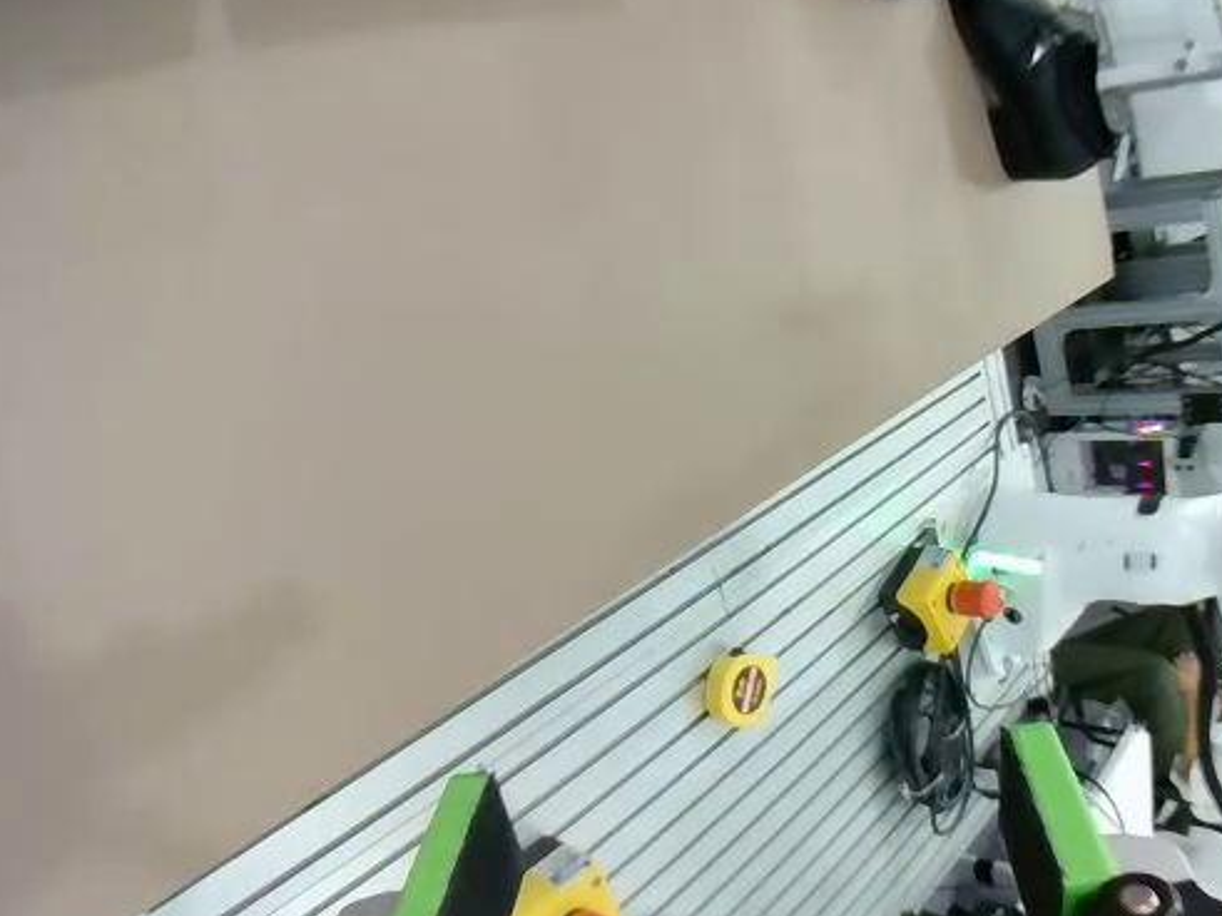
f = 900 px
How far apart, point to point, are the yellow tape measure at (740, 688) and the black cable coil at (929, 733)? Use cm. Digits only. 28.8
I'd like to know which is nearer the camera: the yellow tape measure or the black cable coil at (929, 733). yellow tape measure
